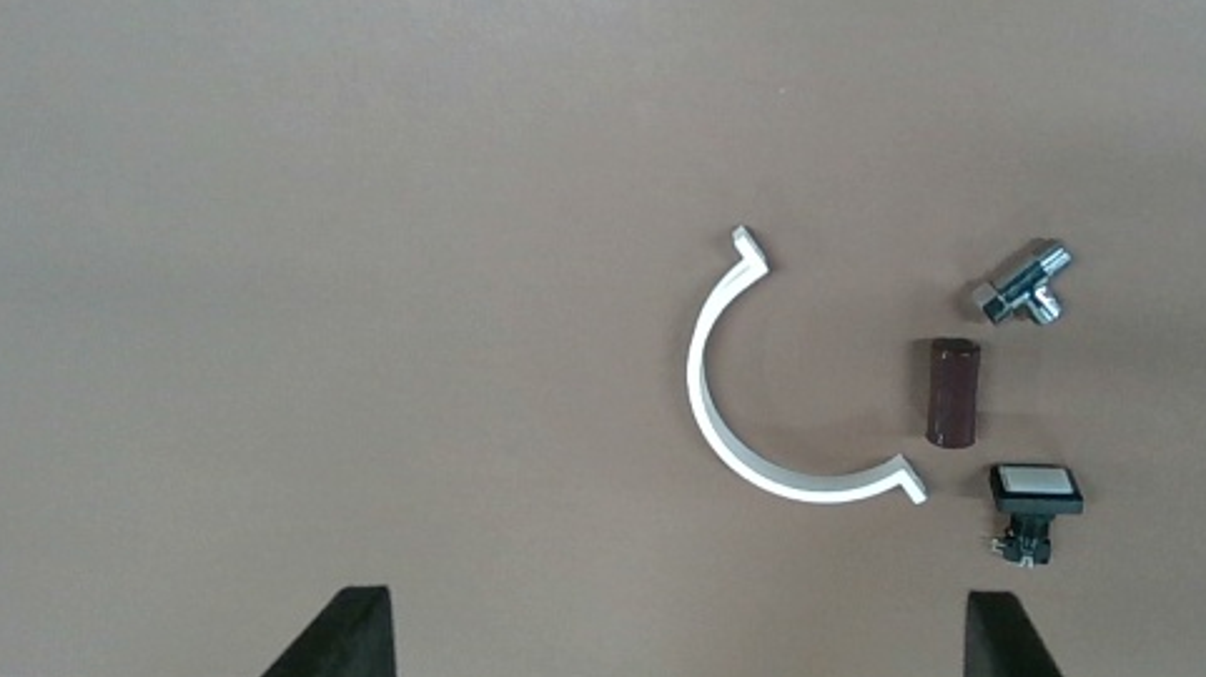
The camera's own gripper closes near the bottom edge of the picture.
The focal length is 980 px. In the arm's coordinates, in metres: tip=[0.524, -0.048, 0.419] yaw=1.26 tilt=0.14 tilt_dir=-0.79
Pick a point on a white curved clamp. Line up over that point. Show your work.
White curved clamp: at (808, 487)
Spot straight below the gripper: (767, 233)
Gap right in the image ≈ 0.023 m
Gap up in the image ≈ -0.156 m
Image right, in the arm's axes = (cos(yaw), sin(yaw)) = (cos(1.26), sin(1.26)) = (0.306, 0.952)
Image up, in the arm's axes = (-sin(yaw), cos(yaw)) = (-0.952, 0.306)
Move = gap right * image right + gap up * image up = 0.023 * (0.306, 0.952) + (-0.156) * (-0.952, 0.306) = (0.156, -0.026) m
Target = tip + move = (0.524, -0.048) + (0.156, -0.026) = (0.680, -0.074) m
Distance to move = sqrt(0.156^2 + (-0.026)^2) = 0.158 m
Lined up before the move (within 0.02 m)? 0.158 >= 0.02, so no
